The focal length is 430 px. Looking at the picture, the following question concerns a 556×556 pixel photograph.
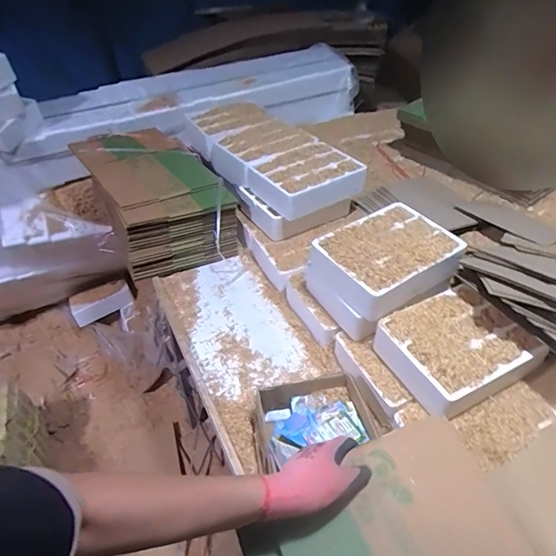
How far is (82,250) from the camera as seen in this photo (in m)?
1.486

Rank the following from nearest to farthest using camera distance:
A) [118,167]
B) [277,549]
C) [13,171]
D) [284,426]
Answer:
[277,549] < [284,426] < [118,167] < [13,171]

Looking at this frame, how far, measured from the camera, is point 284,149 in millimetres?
1137

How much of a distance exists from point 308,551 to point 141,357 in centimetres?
127.7

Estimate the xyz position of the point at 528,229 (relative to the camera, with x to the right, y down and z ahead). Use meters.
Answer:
(0.634, -0.123, 1.094)

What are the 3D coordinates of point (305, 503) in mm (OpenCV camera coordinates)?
(30, 245, 470)

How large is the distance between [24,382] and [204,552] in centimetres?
94.2

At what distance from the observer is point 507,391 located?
0.738m

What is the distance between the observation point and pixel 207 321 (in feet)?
3.169

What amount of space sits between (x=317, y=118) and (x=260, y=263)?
874 mm

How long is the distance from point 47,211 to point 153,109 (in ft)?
1.555

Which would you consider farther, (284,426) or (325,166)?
(325,166)

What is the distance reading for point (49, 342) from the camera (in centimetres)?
177.9

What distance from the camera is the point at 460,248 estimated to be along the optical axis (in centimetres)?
81.5

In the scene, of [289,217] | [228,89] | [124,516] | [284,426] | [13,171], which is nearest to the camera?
[124,516]

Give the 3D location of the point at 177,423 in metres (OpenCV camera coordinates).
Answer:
(-0.362, 0.525, 1.559)

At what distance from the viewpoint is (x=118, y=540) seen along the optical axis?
39.6cm

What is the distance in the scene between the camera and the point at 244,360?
0.890 m

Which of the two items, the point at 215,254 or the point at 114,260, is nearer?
the point at 215,254

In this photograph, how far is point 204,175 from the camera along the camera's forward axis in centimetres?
115.2

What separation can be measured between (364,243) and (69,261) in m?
1.139

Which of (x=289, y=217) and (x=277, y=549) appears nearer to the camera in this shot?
(x=277, y=549)

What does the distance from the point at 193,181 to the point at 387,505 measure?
876 millimetres
